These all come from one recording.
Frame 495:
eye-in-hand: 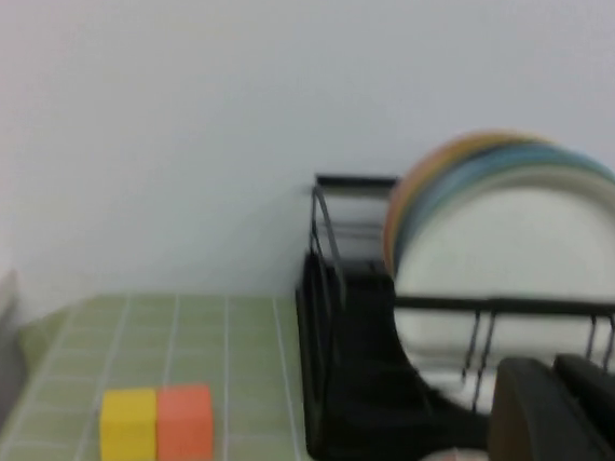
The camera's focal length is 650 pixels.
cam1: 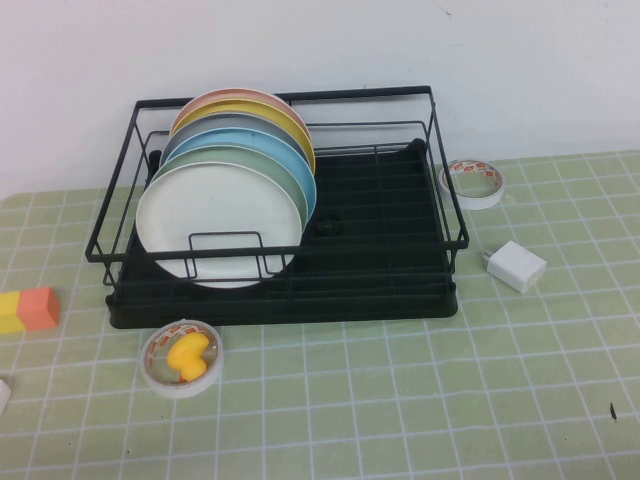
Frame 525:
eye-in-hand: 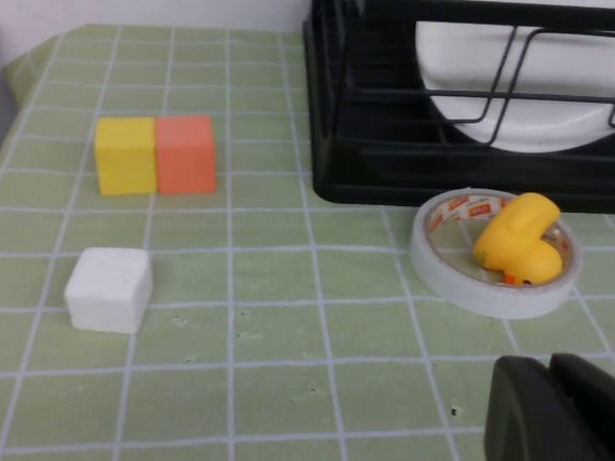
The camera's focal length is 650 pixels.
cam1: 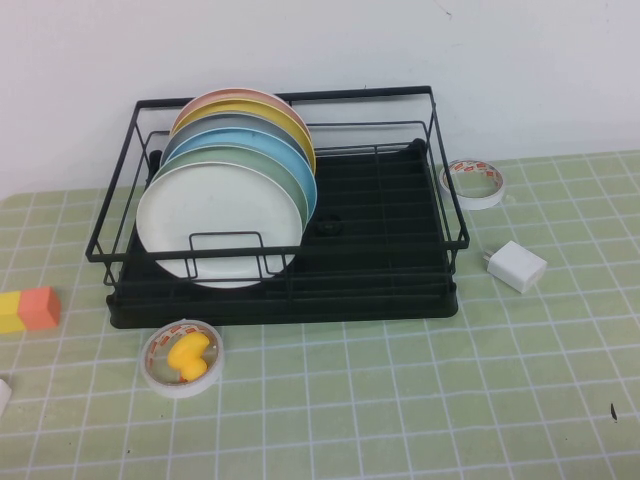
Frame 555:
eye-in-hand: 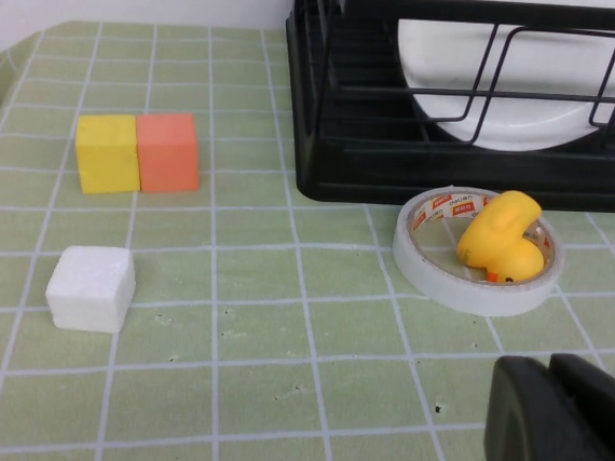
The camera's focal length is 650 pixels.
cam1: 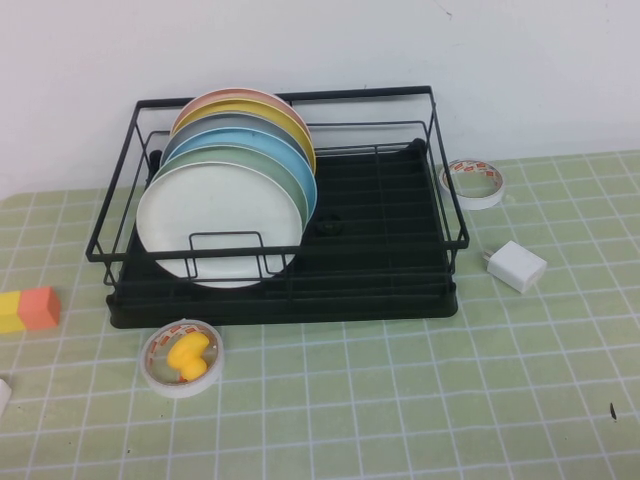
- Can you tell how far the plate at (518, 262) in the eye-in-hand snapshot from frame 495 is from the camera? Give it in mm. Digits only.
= 510
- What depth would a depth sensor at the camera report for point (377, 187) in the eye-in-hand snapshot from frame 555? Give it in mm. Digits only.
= 438
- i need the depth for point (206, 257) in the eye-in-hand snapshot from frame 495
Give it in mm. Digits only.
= 719
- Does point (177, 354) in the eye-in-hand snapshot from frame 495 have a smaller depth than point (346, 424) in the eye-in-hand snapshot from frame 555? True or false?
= false
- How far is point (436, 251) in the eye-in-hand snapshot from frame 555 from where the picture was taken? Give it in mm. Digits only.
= 410
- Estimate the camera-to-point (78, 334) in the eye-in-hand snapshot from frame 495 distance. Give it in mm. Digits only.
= 616
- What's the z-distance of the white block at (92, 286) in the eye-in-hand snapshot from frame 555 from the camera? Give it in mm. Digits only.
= 326
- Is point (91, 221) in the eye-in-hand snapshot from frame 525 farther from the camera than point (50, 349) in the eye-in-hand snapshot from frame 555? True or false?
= true
